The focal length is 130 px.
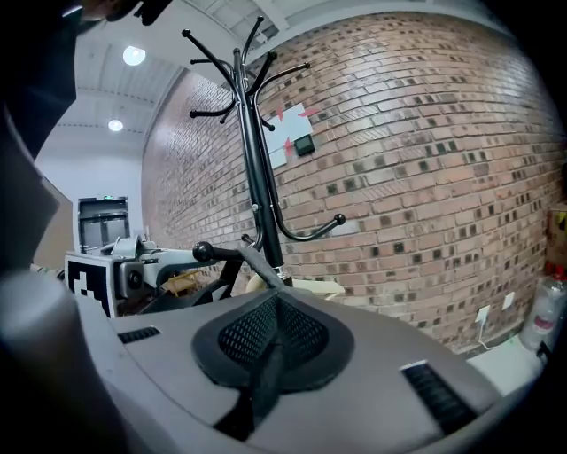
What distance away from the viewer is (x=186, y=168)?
124.1 cm

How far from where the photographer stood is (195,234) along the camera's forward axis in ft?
4.011

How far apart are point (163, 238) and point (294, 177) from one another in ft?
8.509

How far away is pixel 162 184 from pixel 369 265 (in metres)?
2.847

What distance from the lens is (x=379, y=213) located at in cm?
48.5

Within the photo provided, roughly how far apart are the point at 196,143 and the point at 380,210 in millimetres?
1641

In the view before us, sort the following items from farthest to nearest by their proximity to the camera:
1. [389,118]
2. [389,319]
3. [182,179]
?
[182,179]
[389,118]
[389,319]

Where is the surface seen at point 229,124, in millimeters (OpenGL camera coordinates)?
(-414, 784, -860)

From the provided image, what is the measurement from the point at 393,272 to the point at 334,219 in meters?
0.505

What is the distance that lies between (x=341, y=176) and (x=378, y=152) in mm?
196

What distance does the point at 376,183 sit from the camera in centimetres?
47.7

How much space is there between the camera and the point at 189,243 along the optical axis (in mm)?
1328

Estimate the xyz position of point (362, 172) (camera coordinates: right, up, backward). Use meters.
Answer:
(0.344, 0.225, -0.500)

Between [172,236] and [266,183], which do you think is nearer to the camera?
[266,183]

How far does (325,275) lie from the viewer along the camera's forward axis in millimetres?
624

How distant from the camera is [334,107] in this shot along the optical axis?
0.507 m

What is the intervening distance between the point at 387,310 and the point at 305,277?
1.490ft

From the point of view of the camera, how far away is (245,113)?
0.241 m

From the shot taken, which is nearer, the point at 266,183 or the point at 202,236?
the point at 266,183

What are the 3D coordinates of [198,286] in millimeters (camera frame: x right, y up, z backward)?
(-926, -688, -1274)

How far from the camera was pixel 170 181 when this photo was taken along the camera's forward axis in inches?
60.39

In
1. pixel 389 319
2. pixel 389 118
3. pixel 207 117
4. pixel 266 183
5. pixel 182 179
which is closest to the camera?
pixel 389 319

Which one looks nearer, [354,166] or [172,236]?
[354,166]
